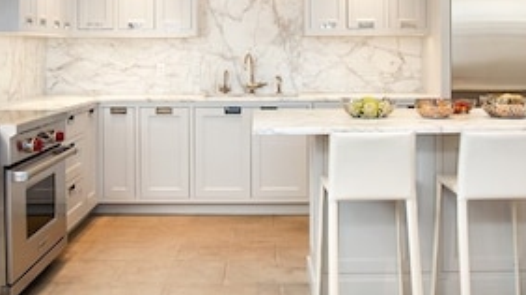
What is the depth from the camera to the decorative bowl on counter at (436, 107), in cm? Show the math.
Edge pixels: (414, 108), (454, 109)
Real size across the line of sight ≈ 19.2 cm
Size in the image = √((454 − 414)² + (109 − 108)²) = 40 px
Focal length ≈ 680 px
Distance = focal length × real size ÷ size in the image = 680 × 19.2 ÷ 40 = 326.4 cm
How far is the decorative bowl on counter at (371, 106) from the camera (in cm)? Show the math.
Edge pixels: (344, 107), (393, 107)
Real size across the line of sight ≈ 24.1 cm
Size in the image = 393 − 344 = 49 px
Distance = focal length × real size ÷ size in the image = 680 × 24.1 ÷ 49 = 334.4 cm
